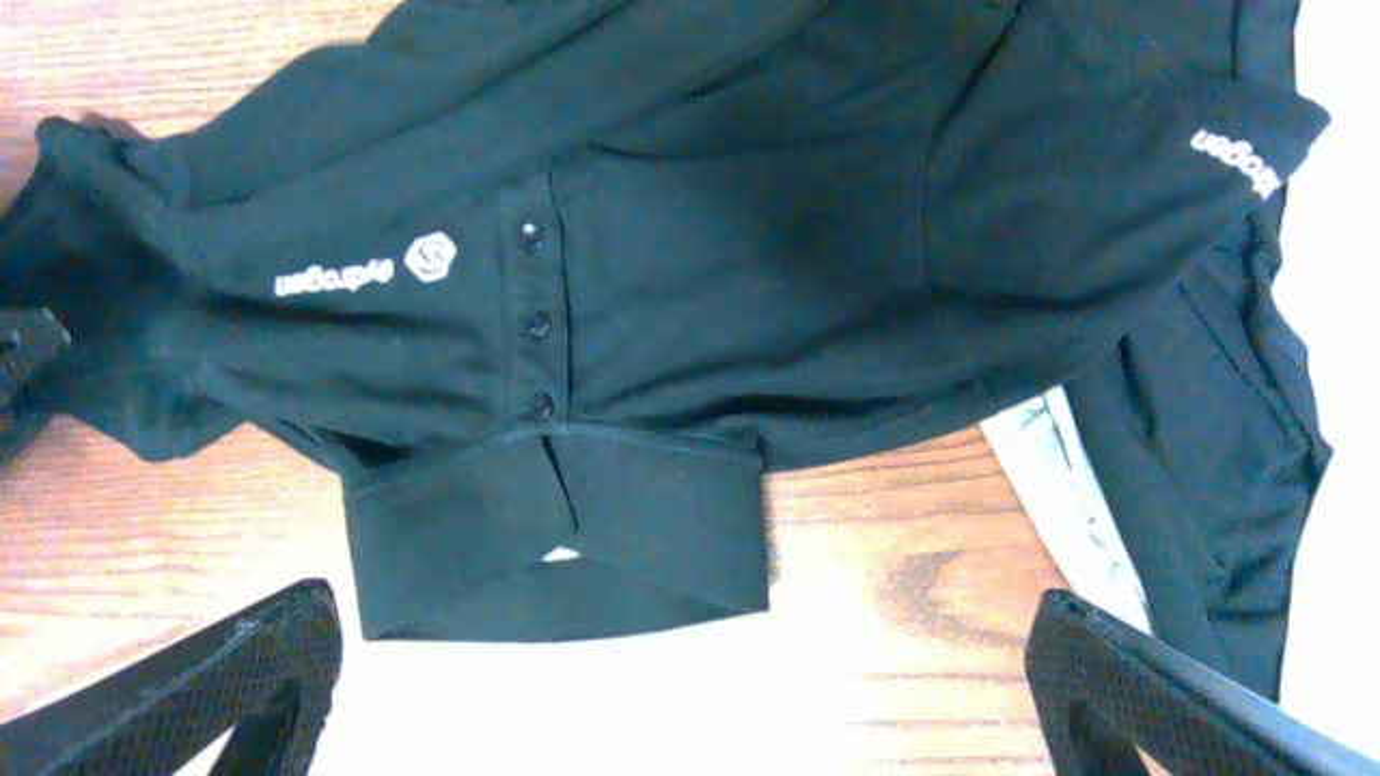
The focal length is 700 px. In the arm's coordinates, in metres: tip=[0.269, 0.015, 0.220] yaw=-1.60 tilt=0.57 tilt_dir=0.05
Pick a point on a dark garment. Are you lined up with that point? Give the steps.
Dark garment: at (583, 276)
Where the gripper would land: (708, 531)
Gap right in the picture ≈ -0.061 m
Gap up in the picture ≈ 0.120 m
Picture right, in the arm's axes = (cos(yaw), sin(yaw)) = (cos(-1.60), sin(-1.60)) = (-0.029, -1.000)
Picture up, in the arm's axes = (-sin(yaw), cos(yaw)) = (1.000, -0.029)
Move = gap right * picture right + gap up * picture up = -0.061 * (-0.029, -1.000) + 0.120 * (1.000, -0.029) = (0.122, 0.058) m
New position = tip + move = (0.269, 0.015) + (0.122, 0.058) = (0.391, 0.073) m
Length of the move = sqrt(0.122^2 + 0.058^2) = 0.135 m
Lined up (within 0.02 m)? 0.135 >= 0.02, so no
